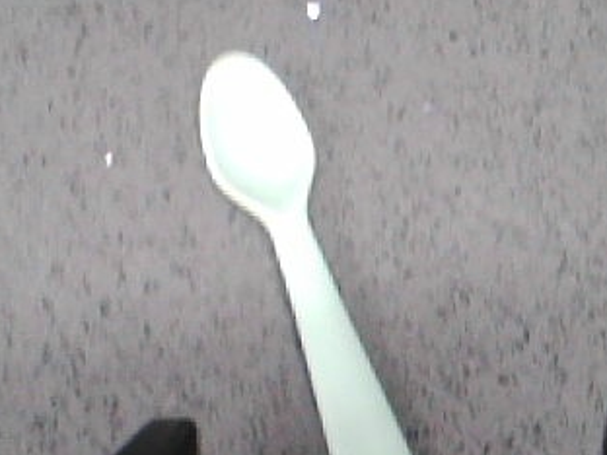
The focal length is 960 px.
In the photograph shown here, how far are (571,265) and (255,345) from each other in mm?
100

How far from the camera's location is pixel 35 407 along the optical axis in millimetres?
271

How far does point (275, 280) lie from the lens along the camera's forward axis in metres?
0.288

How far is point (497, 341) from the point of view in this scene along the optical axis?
28.2 cm

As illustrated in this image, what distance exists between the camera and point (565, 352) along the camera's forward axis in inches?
11.08

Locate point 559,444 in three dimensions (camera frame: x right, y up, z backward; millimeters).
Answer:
(73, -62, -270)

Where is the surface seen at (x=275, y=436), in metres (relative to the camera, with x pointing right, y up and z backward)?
(-0.008, -0.058, -0.269)

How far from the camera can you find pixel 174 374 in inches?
10.85

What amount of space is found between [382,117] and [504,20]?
0.060m

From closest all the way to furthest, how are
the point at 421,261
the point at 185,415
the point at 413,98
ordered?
the point at 185,415
the point at 421,261
the point at 413,98

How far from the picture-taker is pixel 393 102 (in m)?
0.315

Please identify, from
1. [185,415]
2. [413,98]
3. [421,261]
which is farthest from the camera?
[413,98]

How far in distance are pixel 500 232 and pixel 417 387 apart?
0.057 metres

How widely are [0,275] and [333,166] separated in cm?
10.2

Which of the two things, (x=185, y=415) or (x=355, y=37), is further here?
(x=355, y=37)

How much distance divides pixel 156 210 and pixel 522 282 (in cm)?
11.3

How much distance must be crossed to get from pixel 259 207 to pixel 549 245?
0.091 m

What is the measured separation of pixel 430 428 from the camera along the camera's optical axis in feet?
0.889

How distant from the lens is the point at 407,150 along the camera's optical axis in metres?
0.307

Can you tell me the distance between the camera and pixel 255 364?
10.91 inches

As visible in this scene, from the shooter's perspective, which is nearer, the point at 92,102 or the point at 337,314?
the point at 337,314

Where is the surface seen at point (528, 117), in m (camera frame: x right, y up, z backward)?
(0.074, 0.036, -0.314)

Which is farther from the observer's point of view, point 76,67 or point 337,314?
point 76,67
